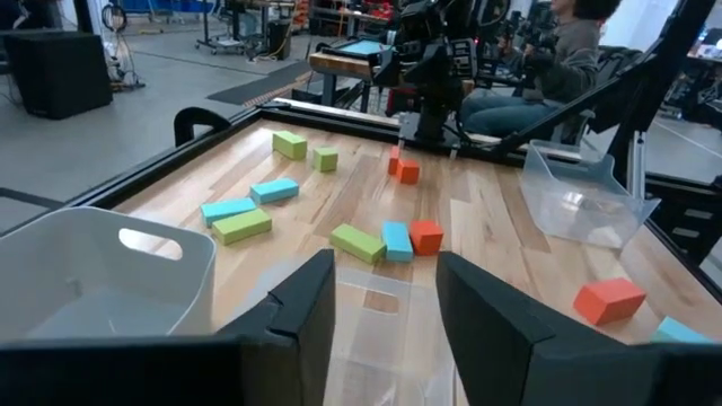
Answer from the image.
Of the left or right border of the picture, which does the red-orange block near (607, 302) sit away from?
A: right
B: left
B
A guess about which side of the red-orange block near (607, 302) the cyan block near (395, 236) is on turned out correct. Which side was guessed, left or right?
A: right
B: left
B
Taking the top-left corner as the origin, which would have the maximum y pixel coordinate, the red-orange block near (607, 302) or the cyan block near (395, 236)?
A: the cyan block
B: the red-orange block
B
